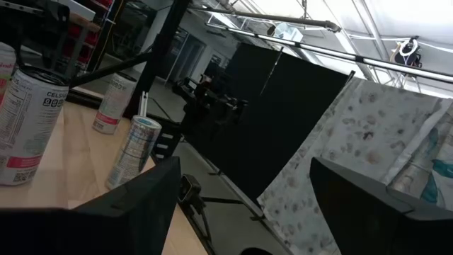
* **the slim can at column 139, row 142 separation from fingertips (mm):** 325
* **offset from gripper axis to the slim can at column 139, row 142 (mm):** 163 left / 98 down
